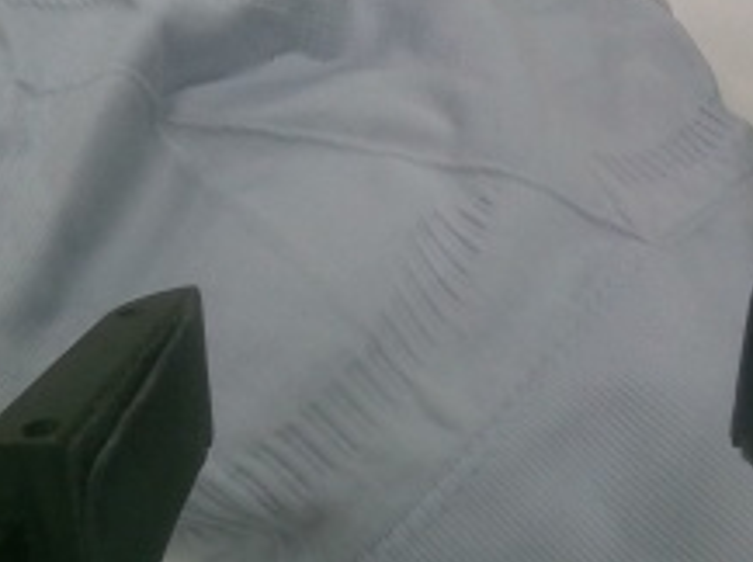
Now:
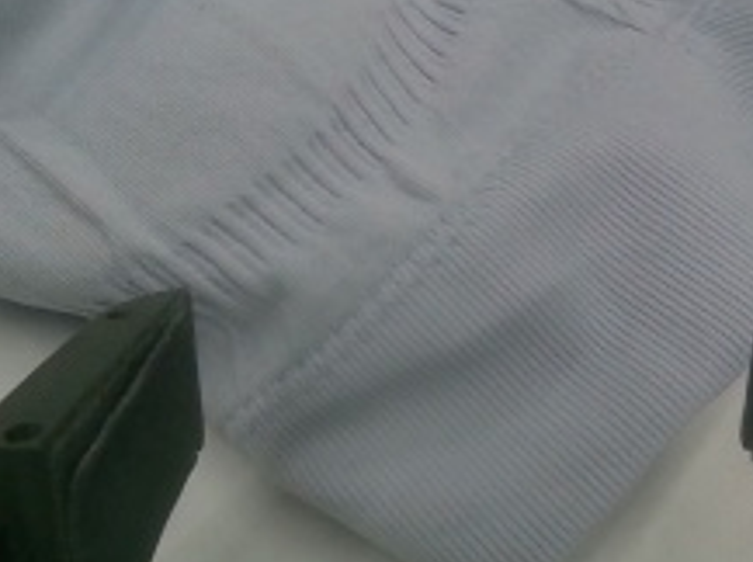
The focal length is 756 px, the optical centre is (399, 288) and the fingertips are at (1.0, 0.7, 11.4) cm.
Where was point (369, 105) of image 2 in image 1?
[400, 328]
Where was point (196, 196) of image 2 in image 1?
[248, 423]
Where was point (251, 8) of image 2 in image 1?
[290, 221]
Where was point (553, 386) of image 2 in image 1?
out of view
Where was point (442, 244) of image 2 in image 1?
[464, 473]
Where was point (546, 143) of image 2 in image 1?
[559, 367]
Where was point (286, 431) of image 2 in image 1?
out of view
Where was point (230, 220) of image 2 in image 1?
[279, 447]
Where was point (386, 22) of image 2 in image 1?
[415, 241]
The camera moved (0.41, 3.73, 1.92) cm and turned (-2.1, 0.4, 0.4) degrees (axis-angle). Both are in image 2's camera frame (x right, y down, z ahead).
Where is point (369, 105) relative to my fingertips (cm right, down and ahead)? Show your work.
Same point in image 1: (400, 328)
Lens distortion: small
Without the rotation = (400, 328) rotated by (2.1, -0.4, -0.4) degrees = (395, 300)
Disparity in y = 300 - 105 = 195 px
Pixels from centre = 300 - 288 = 12 px
Depth = (focal length · move down - pixels from centre · move ahead) / disparity = (756 · 3.73 - 12 · 1.92) / 195 = (2819.88 - 23.04) / 195 = 2796.84 / 195 = 14.3 cm
Right of the camera = (x - centre x) · depth / focal length = (369 - 399) · 14.3 / 756 = -0.6 cm
Down from the camera = (y - centre y) · depth / focal length = (105 - 288) · 14.3 / 756 = -3.5 cm
Offset = (right, down, depth) - fingertips = (-0.6, -3.5, 14.3) - (1.0, 0.7, 11.4) = (-1.6, -4.2, 2.9) cm
Between the fingers? no
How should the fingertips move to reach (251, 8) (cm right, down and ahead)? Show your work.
Same point in image 1: (290, 221)
Lens distortion: small
Without the rotation = (290, 221) rotated by (2.1, -0.4, -0.4) degrees = (284, 194)
Disparity in y = 194 - 8 = 186 px
Pixels from centre = 194 - 288 = -94 px
Depth = (focal length · move down - pixels from centre · move ahead) / disparity = (756 · 3.73 - (-94) · 1.92) / 186 = (2819.88 - (-180.48)) / 186 = 3000.36 / 186 = 16.1 cm
Right of the camera = (x - centre x) · depth / focal length = (251 - 399) · 16.1 / 756 = -3.2 cm
Down from the camera = (y - centre y) · depth / focal length = (8 - 288) · 16.1 / 756 = -6.0 cm
Offset = (right, down, depth) - fingertips = (-3.2, -6.0, 16.1) - (1.0, 0.7, 11.4) = (-4.2, -6.7, 4.7) cm
Between the fingers? no
